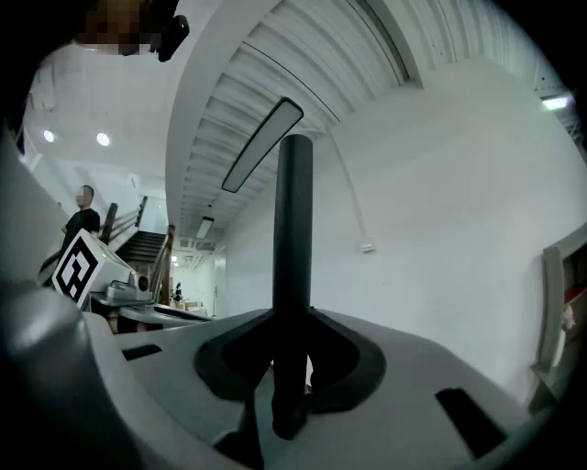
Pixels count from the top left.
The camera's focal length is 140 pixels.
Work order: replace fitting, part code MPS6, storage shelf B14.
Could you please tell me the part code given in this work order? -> MPS6
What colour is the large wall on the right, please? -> The large wall on the right is white.
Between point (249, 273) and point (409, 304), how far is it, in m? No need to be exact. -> 2.0m
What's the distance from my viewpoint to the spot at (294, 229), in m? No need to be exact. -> 0.1m
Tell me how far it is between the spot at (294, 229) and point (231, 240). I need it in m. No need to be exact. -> 3.0m
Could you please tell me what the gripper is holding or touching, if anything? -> A dark, upright cylindrical rod or tube
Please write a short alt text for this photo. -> Fisheye gripper view of a white-walled indoor space with stairs
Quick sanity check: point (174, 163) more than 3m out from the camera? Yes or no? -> no
